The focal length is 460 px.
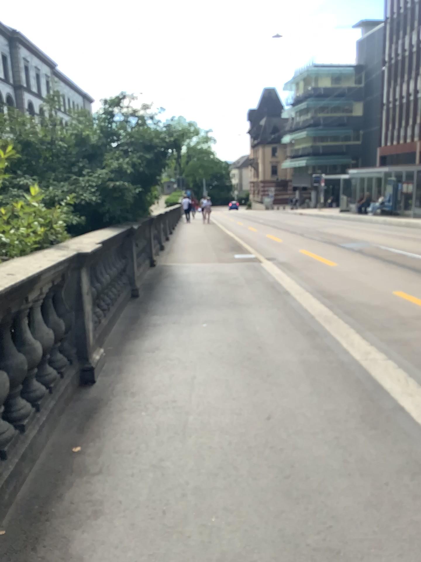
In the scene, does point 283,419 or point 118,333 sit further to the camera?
point 118,333

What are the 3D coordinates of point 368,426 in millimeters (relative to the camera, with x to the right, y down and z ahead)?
(987, 938, 2879)

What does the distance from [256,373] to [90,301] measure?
58.0 inches

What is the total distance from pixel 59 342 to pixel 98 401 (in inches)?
19.7

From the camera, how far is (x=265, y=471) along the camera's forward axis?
2400mm

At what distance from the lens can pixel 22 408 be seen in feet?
7.87

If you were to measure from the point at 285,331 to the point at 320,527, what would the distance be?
2.79m

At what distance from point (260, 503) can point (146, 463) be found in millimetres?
668

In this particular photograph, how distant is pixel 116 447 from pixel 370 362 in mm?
2326

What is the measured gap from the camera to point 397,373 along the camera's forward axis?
12.3 ft

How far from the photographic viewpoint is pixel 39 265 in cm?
273

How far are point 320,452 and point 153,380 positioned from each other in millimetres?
1480

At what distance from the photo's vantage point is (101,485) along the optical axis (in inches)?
90.6

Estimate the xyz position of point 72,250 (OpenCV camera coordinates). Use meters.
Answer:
(-1.00, -0.18, 3.38)

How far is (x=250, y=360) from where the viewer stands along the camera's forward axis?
399cm

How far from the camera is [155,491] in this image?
224 cm

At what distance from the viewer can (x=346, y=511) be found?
6.86ft

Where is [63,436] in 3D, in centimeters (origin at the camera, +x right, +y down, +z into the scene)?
(-88, 97, 278)

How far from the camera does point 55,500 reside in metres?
2.19
